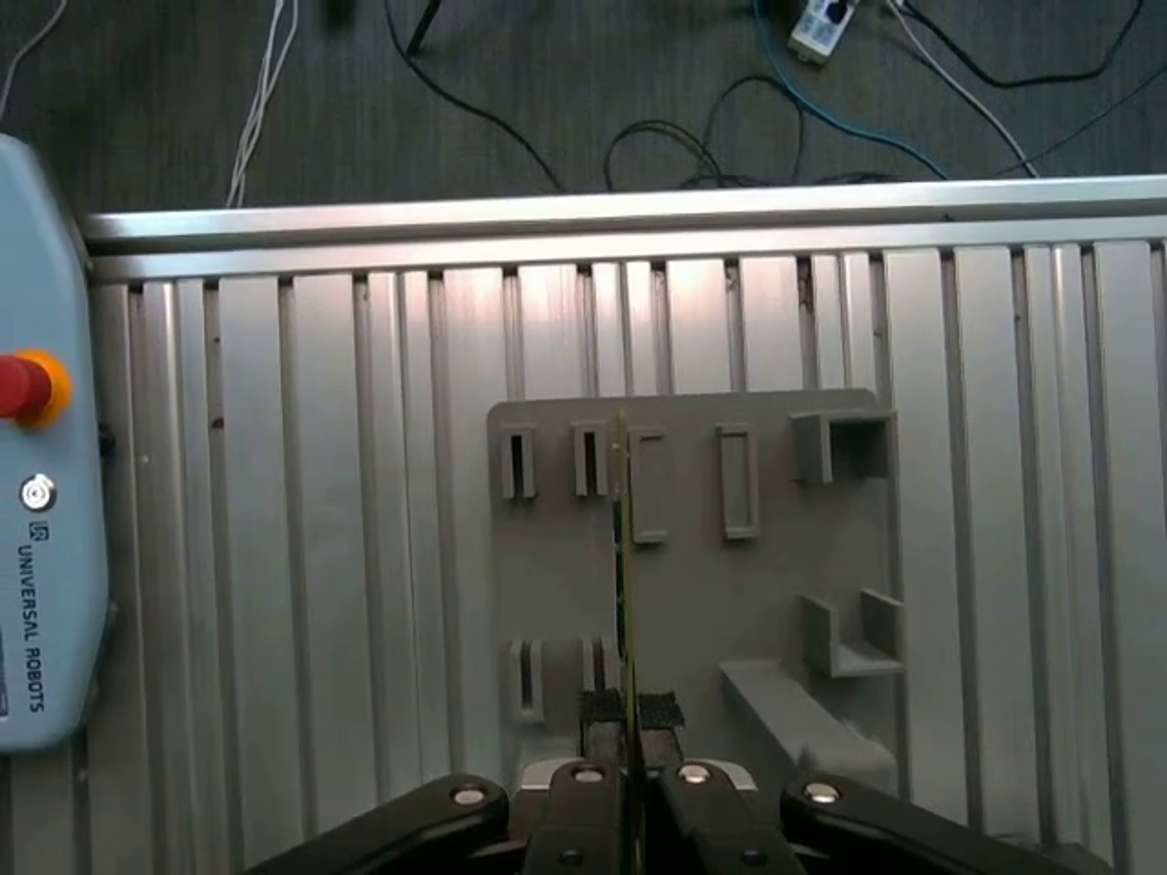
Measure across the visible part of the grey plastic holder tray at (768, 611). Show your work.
Actual size ≈ 21.0 cm
Opposite edges: (496, 601), (891, 588)
Size in pixels = √((891 − 496)² + (601 − 588)²) = 395 px
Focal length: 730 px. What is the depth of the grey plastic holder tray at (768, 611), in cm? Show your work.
Distance = focal length × actual size / size in pixels = 730 × 21.0 / 395 = 38.8 cm
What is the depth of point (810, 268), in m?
0.392
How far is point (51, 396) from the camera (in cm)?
33.6
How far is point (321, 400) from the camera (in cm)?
38.4
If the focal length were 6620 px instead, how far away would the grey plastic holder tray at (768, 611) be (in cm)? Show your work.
Distance = focal length × actual size / size in pixels = 6620 × 21.0 / 395 = 351.9 cm
